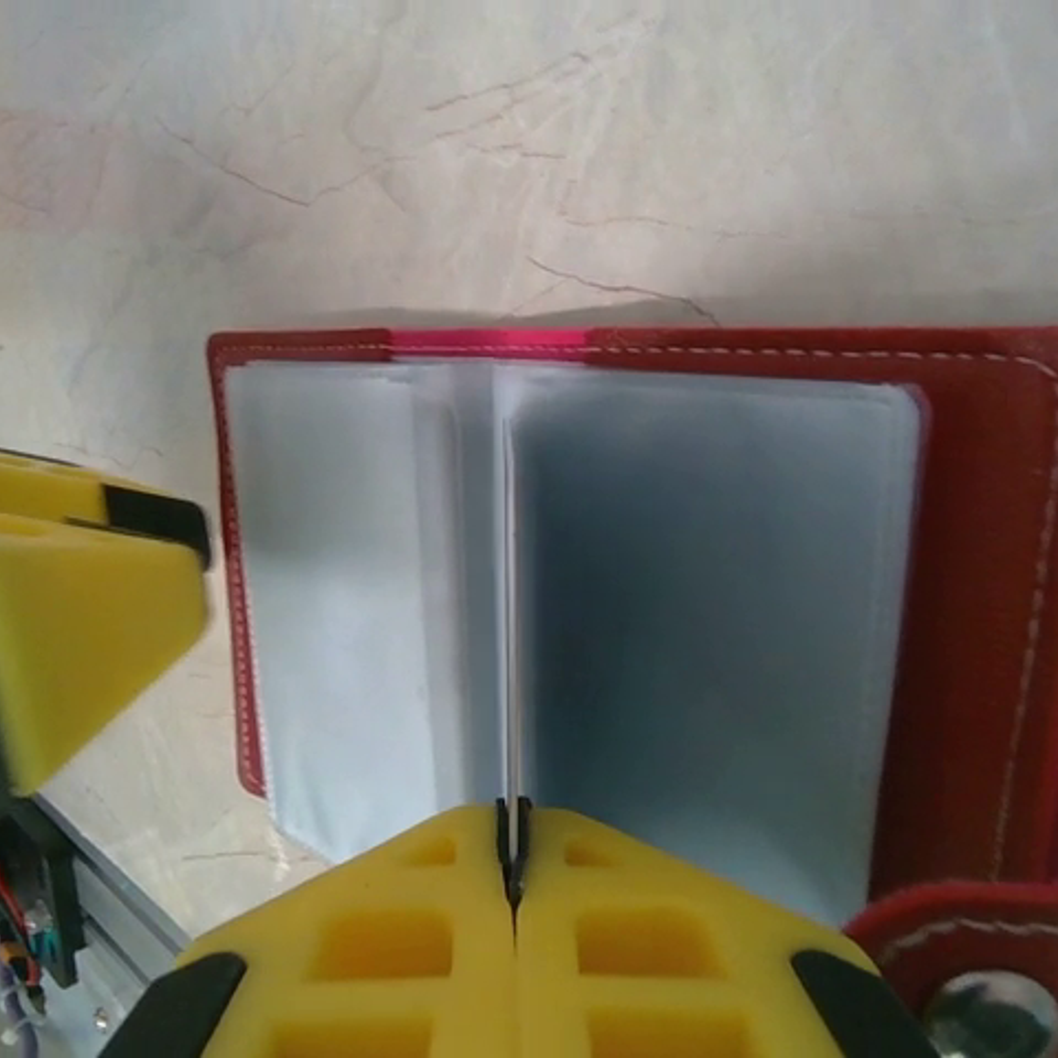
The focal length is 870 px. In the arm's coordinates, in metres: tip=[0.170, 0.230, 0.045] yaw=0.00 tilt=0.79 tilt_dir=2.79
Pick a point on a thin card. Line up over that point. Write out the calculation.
Thin card: at (512, 818)
Spot straight below the gripper: (673, 759)
Gap right in the picture: about 0.005 m, after correcting for the viewing angle (in raw pixels, the point is left of the landing spot)
Gap up in the picture: about 0.009 m, after correcting for the viewing angle (in raw pixels, the point is below the landing spot)
Picture right, in the arm's axes = (cos(yaw), sin(yaw)) = (cos(0.00), sin(0.00)) = (1.000, 0.000)
Picture up, in the arm's axes = (-sin(yaw), cos(yaw)) = (0.000, 1.000)
Move = gap right * picture right + gap up * picture up = 0.005 * (1.000, 0.000) + 0.009 * (0.000, 1.000) = (0.005, 0.009) m
Target = tip + move = (0.170, 0.230) + (0.005, 0.009) = (0.175, 0.239) m
Distance to move = sqrt(0.005^2 + 0.009^2) = 0.010 m
Lined up already (within 0.02 m)? 0.010 < 0.02, so yes
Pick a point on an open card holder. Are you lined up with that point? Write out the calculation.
Open card holder: at (1008, 574)
Spot straight below the gripper: (673, 759)
Gap right in the picture: about 0.036 m
Gap up in the picture: about 0.031 m
Picture right, in the arm's axes = (cos(yaw), sin(yaw)) = (cos(0.00), sin(0.00)) = (1.000, 0.000)
Picture up, in the arm's axes = (-sin(yaw), cos(yaw)) = (0.000, 1.000)
Move = gap right * picture right + gap up * picture up = 0.036 * (1.000, 0.000) + 0.031 * (0.000, 1.000) = (0.036, 0.031) m
Target = tip + move = (0.170, 0.230) + (0.036, 0.031) = (0.206, 0.261) m
Distance to move = sqrt(0.036^2 + 0.031^2) = 0.048 m
Lined up (within 0.02 m)? 0.048 >= 0.02, so no
